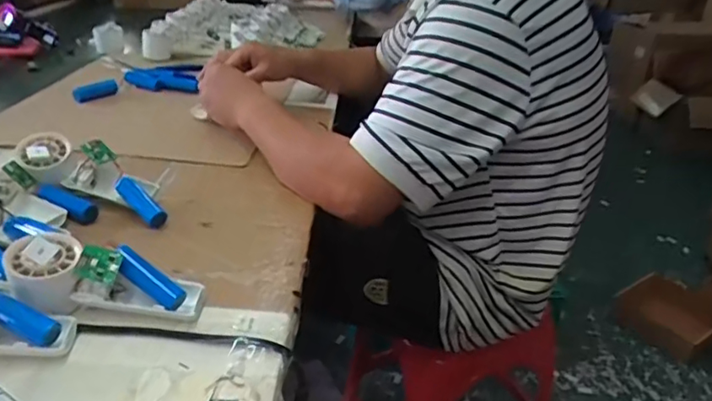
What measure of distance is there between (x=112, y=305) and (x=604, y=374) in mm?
1306

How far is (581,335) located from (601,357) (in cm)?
7.8

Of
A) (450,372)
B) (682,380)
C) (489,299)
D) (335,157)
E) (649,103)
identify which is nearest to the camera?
(335,157)

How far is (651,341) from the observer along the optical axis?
1.501 meters

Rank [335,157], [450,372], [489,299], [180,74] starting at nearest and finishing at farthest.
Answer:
[335,157] → [489,299] → [450,372] → [180,74]

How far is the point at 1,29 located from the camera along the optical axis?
4.046ft

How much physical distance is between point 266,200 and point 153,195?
0.426ft

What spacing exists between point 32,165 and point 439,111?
17.78 inches

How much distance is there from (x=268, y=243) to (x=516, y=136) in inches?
12.60

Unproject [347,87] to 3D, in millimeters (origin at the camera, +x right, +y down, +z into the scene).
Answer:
(-16, -208, 1046)

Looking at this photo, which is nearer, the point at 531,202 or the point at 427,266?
the point at 531,202

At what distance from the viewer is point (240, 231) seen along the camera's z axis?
62.3 cm

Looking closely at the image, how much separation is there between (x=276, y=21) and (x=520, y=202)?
88.2 centimetres

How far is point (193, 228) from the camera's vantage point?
625mm

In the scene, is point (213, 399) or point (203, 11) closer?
point (213, 399)

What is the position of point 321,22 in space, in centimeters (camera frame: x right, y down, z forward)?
(-10.7, -55.7, 178.3)

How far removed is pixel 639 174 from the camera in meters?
2.304

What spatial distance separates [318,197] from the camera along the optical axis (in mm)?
687

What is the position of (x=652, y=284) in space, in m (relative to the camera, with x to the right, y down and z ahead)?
(0.864, 0.246, 1.655)

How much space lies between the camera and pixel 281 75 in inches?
39.90

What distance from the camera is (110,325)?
478 millimetres

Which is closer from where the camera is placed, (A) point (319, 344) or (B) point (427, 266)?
(B) point (427, 266)

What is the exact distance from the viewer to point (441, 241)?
0.801 m
